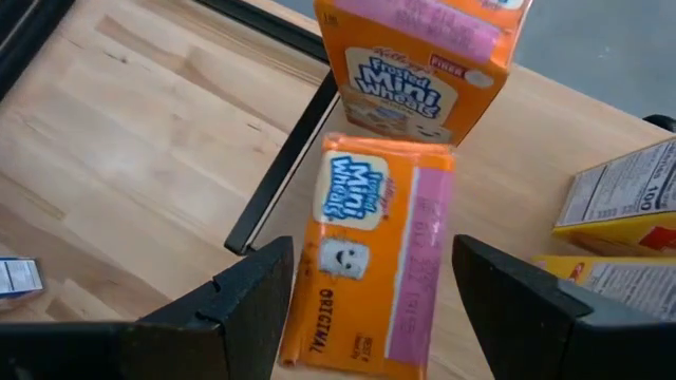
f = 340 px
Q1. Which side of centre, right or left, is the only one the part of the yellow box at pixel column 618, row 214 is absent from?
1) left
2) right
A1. 1)

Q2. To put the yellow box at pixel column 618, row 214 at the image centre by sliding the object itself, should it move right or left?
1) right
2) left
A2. 2)

